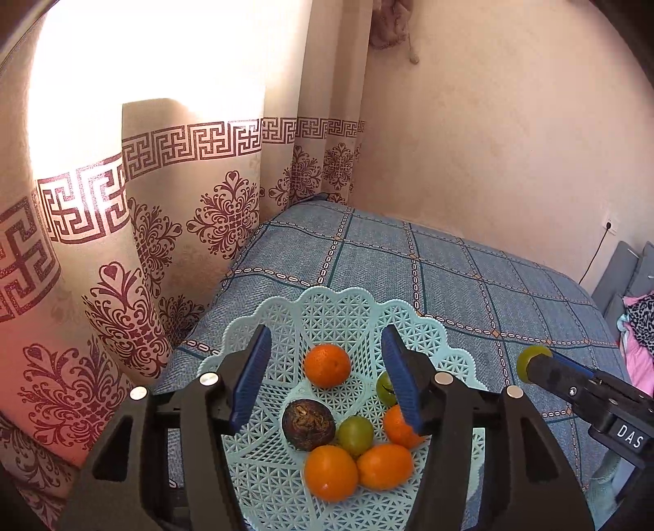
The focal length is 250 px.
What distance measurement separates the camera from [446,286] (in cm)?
34.1

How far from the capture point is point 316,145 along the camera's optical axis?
1.734 feet

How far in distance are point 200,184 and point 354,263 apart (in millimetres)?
238

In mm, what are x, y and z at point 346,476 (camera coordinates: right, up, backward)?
(14, -132, -119)

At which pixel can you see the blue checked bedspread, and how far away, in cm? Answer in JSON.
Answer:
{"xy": [449, 278], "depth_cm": 36.0}

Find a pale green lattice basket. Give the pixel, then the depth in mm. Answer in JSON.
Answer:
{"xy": [339, 300], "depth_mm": 229}

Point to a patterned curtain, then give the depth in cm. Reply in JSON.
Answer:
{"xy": [171, 228], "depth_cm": 30.2}

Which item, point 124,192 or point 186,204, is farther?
point 186,204

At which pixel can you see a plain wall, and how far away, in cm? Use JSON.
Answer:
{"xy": [490, 143], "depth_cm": 80.8}

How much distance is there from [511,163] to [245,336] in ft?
3.957

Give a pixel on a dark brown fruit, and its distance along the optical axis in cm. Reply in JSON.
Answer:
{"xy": [309, 425], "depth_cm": 15.1}

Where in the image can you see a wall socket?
(609, 226)

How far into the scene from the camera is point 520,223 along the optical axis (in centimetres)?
92.3

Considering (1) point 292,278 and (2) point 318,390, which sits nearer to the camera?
(2) point 318,390

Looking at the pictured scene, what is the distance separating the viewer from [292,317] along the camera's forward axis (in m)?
0.216

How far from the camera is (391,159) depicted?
99.4cm

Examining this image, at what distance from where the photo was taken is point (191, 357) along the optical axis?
0.198 m

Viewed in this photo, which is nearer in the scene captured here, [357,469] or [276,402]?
[357,469]

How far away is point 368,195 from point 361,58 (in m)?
0.656

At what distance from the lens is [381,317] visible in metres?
0.231

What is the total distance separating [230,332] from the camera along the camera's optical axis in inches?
6.79

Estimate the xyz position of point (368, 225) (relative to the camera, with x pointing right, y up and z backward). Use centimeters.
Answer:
(8.5, 8.1, -47.0)

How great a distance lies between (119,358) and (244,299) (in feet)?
0.507
